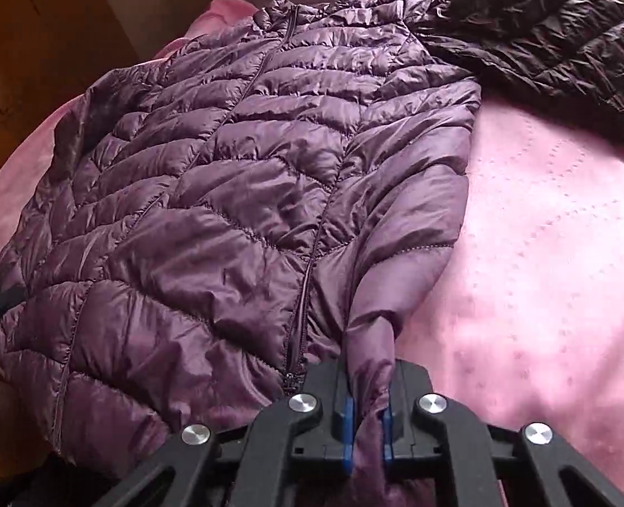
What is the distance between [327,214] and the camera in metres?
0.178

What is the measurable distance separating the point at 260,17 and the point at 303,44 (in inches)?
6.04

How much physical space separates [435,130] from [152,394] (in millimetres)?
208

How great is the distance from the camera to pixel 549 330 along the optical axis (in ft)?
0.372

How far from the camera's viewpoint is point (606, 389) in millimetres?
88

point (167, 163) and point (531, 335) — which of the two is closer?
point (531, 335)

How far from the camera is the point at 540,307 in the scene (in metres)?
0.121

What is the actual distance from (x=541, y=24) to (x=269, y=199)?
252 mm

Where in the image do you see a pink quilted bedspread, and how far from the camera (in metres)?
[584, 237], 0.134 metres

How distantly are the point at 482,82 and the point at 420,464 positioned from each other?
0.260 meters

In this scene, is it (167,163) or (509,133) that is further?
(167,163)

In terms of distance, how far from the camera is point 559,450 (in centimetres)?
5.0

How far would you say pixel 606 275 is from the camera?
11.8 cm

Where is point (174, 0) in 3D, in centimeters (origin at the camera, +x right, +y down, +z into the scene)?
(-64.6, -108.2, 110.7)

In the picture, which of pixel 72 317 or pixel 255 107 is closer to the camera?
pixel 72 317

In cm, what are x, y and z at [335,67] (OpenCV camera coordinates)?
(1.5, -15.1, 25.1)

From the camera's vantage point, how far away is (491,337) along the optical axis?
121 mm

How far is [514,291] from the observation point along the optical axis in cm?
13.0

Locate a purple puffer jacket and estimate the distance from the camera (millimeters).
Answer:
(228, 170), 195 millimeters
